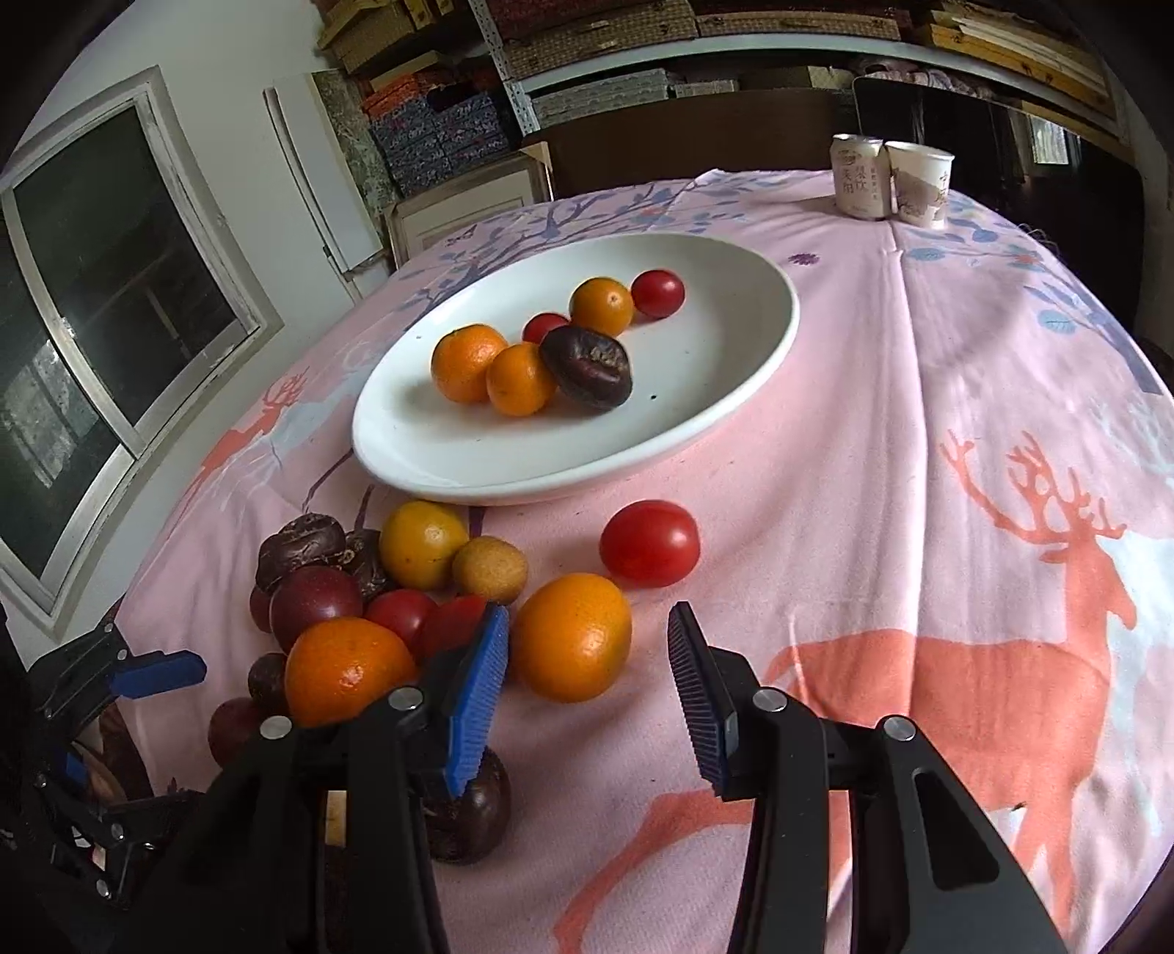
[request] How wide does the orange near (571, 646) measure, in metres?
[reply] 0.033 metres
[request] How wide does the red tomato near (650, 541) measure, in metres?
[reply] 0.033 metres
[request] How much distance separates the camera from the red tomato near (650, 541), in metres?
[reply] 0.140 metres
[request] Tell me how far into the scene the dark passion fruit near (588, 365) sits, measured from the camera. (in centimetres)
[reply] 19.4 centimetres
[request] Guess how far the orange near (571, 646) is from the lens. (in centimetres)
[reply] 11.3 centimetres
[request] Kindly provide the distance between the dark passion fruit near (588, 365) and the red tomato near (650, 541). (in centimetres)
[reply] 9.2 centimetres
